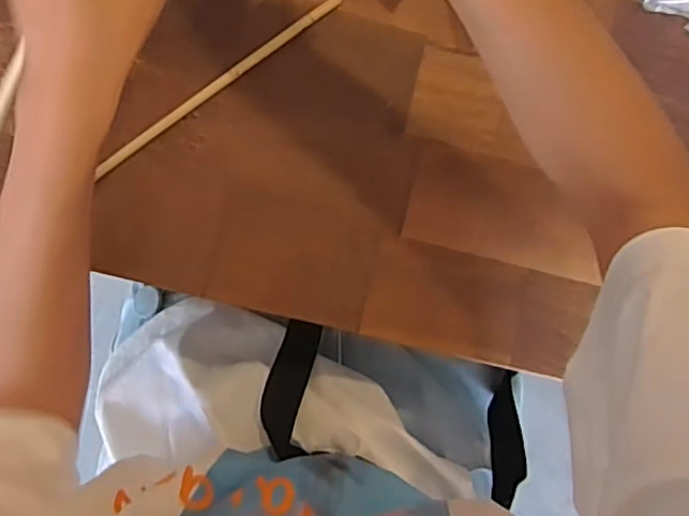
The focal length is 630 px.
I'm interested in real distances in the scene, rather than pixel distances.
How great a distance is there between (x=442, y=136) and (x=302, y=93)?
0.357 ft

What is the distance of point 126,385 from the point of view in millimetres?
567

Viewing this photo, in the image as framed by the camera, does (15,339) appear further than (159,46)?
No

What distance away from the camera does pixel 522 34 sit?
31.4 centimetres

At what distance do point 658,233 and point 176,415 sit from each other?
39.4 centimetres

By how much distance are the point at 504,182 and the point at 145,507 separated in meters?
0.323

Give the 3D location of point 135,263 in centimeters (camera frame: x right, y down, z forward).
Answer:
(-14.4, 0.3, 42.9)

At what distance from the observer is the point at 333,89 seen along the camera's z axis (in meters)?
0.452

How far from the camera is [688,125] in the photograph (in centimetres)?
50.3

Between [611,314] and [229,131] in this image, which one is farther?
[229,131]

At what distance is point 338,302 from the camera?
0.457 meters

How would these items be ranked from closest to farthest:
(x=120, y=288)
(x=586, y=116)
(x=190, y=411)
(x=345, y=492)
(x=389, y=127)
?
(x=586, y=116)
(x=345, y=492)
(x=389, y=127)
(x=190, y=411)
(x=120, y=288)

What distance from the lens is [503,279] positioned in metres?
0.476

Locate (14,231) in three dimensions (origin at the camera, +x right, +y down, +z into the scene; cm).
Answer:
(-17.3, -1.4, 32.4)

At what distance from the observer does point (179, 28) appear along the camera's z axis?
424 mm

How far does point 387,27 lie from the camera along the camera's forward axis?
1.499 feet

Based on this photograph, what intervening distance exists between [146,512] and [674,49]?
19.67 inches

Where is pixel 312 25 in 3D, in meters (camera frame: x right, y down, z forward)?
(-0.024, -0.171, 0.444)

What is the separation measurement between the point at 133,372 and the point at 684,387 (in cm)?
44.4

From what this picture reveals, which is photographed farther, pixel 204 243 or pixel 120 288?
pixel 120 288

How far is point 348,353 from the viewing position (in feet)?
1.950

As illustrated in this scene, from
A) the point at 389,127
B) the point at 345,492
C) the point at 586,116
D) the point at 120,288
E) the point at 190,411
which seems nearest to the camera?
the point at 586,116

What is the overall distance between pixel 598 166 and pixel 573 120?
2.9 centimetres
